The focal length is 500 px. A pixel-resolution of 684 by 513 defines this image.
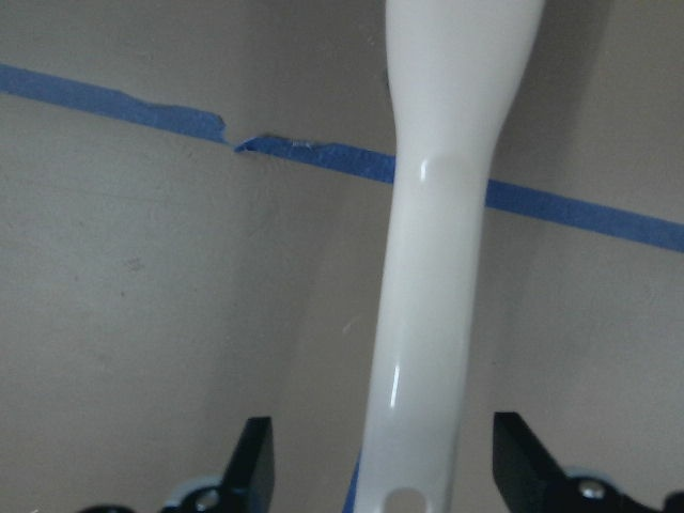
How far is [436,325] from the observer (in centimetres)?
11.4

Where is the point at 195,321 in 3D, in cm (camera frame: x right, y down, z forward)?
(-6.0, 2.5, 20.1)

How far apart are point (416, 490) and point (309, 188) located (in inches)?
4.25

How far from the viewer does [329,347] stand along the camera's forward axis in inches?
7.86

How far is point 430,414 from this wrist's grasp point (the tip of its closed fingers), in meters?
0.051

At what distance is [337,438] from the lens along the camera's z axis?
211mm

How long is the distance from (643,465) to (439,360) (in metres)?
0.150

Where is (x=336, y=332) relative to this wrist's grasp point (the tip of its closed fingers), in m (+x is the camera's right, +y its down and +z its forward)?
(-0.015, -0.028, 0.037)

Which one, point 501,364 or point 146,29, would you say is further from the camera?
point 501,364

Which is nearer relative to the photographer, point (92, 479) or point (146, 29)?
point (146, 29)

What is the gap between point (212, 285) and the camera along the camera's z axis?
0.196m

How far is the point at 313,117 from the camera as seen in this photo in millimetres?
175

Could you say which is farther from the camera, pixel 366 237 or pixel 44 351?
pixel 44 351

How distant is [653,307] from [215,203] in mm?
169

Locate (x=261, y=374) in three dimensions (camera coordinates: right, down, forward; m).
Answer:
(-0.034, 0.048, 0.205)

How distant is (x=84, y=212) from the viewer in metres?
0.191

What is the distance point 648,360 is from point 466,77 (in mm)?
143

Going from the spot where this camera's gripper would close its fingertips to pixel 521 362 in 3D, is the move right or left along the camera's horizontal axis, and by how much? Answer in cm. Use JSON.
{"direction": "right", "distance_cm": 5.8}

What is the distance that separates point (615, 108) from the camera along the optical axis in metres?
0.167

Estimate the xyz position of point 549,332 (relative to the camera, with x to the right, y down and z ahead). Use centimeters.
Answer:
(8.0, 2.9, 19.1)

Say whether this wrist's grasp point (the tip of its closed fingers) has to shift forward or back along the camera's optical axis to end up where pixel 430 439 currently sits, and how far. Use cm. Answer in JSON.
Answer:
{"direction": "back", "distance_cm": 4.5}

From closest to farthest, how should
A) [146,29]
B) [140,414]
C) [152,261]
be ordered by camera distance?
[146,29] → [152,261] → [140,414]

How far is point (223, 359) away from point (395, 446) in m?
0.108

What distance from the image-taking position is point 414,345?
0.114m

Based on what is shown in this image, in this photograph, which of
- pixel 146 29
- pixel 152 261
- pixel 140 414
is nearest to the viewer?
pixel 146 29

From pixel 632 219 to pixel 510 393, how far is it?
0.081m

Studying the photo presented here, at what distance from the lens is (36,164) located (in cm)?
18.7
